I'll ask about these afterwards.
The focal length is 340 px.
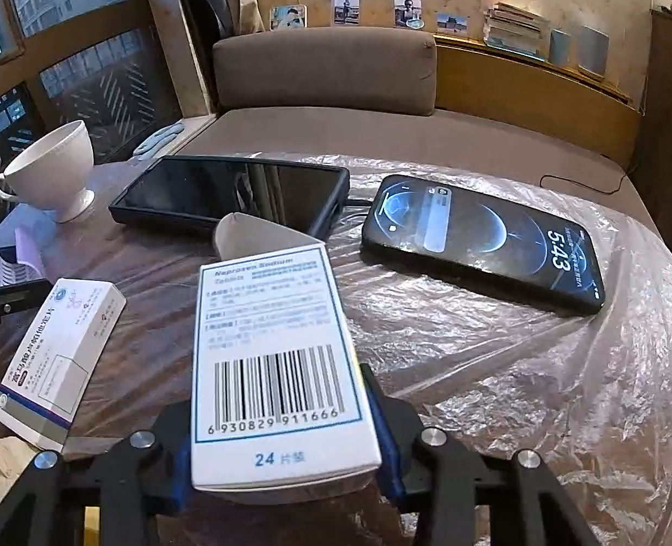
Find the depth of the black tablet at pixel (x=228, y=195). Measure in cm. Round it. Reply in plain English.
The black tablet at pixel (x=228, y=195) lies at roughly 19 cm from the camera.
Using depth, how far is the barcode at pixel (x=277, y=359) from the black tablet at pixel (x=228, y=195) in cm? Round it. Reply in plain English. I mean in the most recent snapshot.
The distance from the barcode at pixel (x=277, y=359) to the black tablet at pixel (x=228, y=195) is 13 cm.
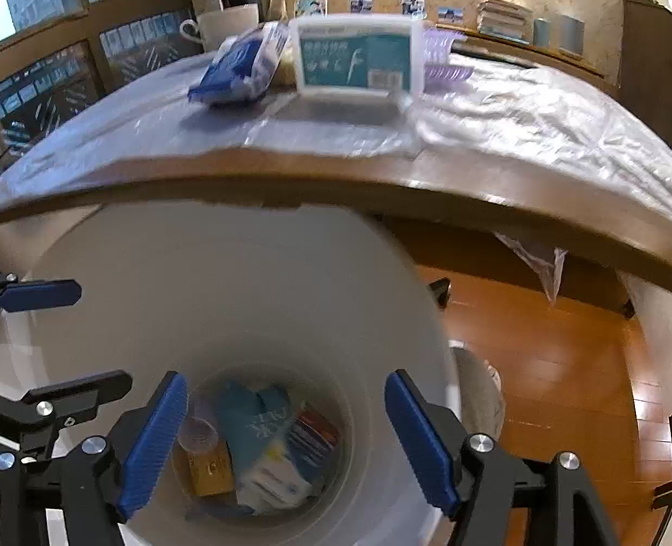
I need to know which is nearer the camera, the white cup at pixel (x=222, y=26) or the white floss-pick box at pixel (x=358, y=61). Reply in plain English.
Of the white floss-pick box at pixel (x=358, y=61) and the white cup at pixel (x=222, y=26), the one nearer the lens is the white floss-pick box.
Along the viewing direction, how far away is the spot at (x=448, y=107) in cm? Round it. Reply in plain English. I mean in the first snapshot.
Seen from the camera, the spot at (x=448, y=107) lies at a depth of 124 cm.
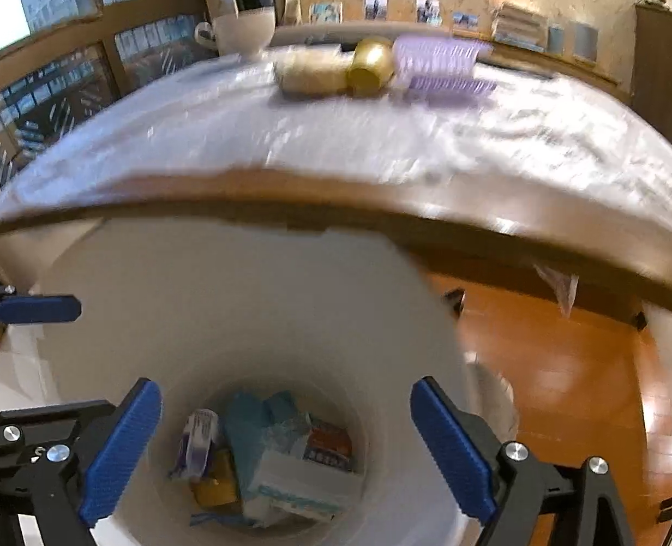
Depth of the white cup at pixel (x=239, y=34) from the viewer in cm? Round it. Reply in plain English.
The depth of the white cup at pixel (x=239, y=34) is 34 cm.
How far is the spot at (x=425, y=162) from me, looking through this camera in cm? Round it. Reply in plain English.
The estimated depth of the spot at (x=425, y=162) from the camera is 14 cm.
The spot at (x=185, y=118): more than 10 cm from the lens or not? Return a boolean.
True
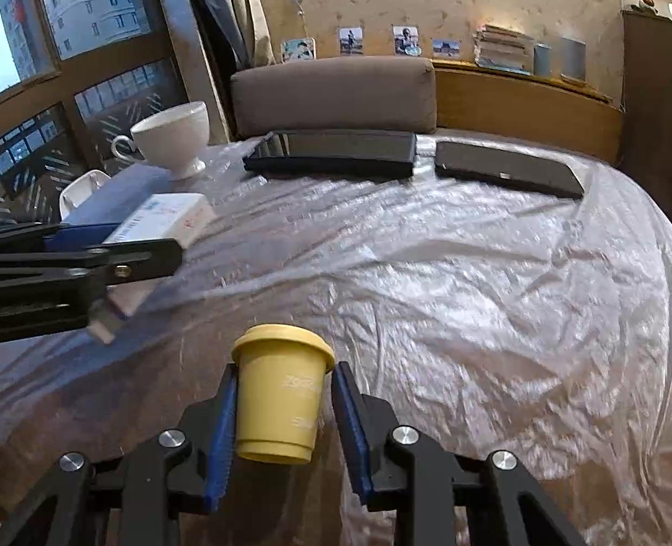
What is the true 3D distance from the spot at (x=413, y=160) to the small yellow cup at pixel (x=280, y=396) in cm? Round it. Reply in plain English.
The real-world distance between the spot at (x=413, y=160) and the small yellow cup at pixel (x=280, y=396) is approximately 22 cm.
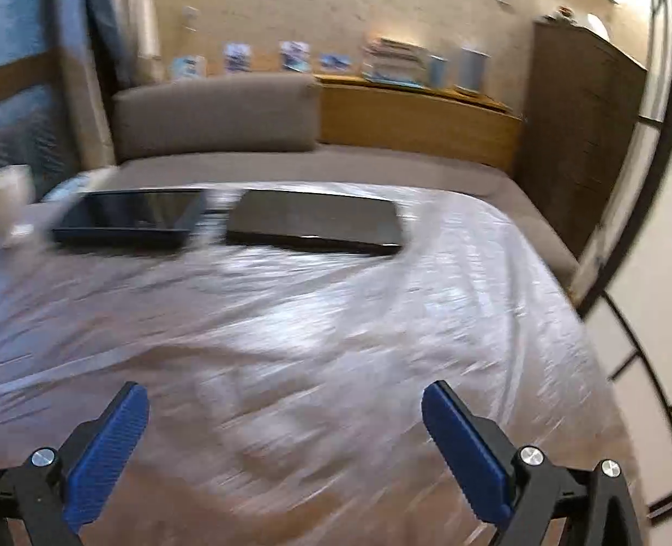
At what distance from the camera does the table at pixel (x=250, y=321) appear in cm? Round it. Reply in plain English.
The estimated depth of the table at pixel (x=250, y=321) from the camera is 18 cm.
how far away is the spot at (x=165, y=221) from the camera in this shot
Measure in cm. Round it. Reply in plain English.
The estimated depth of the spot at (x=165, y=221) from the camera is 23 cm.
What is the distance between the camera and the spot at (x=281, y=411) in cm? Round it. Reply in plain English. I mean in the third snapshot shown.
The spot at (x=281, y=411) is at a depth of 32 cm.
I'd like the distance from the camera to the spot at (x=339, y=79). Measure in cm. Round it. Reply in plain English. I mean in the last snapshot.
The spot at (x=339, y=79) is at a depth of 132 cm.
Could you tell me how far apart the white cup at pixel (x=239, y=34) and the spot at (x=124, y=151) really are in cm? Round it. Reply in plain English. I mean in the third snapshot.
As the crow flies, the white cup at pixel (x=239, y=34) to the spot at (x=124, y=151) is 28 cm.
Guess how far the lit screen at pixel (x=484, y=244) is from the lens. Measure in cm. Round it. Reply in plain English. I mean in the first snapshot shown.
The distance between the lens and the lit screen at pixel (x=484, y=244) is 16 cm.
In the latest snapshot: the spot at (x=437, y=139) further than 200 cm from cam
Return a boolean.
False
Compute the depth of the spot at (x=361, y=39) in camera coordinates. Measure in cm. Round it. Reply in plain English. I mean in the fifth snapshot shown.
The camera sees the spot at (x=361, y=39) at a depth of 130 cm.
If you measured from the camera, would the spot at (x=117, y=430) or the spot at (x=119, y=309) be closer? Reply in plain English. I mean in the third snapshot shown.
Out of the spot at (x=117, y=430) and the spot at (x=119, y=309), closest to the camera is the spot at (x=117, y=430).
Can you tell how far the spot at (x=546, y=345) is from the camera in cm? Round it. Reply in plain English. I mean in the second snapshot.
The distance between the camera and the spot at (x=546, y=345) comes out to 90 cm.
